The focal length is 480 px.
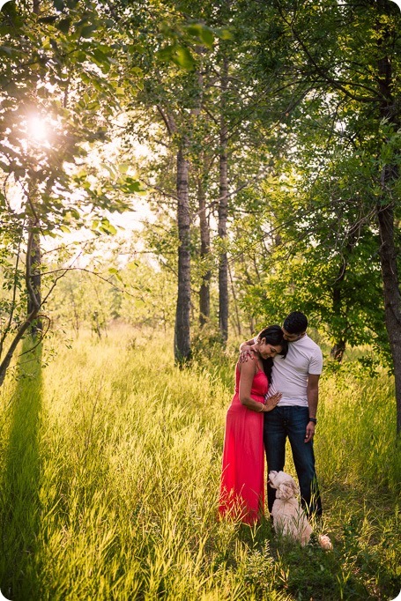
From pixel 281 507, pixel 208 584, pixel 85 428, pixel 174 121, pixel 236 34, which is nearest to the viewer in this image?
pixel 208 584

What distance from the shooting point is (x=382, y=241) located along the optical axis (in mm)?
6281

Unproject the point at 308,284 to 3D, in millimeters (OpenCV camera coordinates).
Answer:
(1850, -278, 8148)

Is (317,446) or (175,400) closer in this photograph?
(317,446)

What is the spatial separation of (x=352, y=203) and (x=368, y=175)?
25.1 inches

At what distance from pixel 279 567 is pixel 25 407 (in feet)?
12.0

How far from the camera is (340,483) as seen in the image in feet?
18.6

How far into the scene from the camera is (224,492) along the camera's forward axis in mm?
4711

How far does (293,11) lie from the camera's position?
19.1 feet

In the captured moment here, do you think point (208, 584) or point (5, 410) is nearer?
point (208, 584)

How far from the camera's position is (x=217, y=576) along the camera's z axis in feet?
11.5

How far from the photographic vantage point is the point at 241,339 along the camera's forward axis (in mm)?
19906

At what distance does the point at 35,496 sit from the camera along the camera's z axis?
4.05 metres

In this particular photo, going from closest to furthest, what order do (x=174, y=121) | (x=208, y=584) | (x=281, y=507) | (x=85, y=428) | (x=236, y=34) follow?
(x=208, y=584)
(x=281, y=507)
(x=85, y=428)
(x=236, y=34)
(x=174, y=121)

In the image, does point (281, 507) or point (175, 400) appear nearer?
point (281, 507)

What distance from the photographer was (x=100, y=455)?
492 centimetres

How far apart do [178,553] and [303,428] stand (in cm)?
183

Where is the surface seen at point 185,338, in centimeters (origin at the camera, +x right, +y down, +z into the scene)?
(-36, 93, 1162)

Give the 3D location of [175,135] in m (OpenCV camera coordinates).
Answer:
(-0.48, -3.22, 9.30)

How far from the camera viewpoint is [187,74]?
828cm

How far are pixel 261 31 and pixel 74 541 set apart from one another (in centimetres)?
576

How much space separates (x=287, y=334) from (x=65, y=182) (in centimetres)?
254

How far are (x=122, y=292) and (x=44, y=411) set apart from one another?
2.78 metres
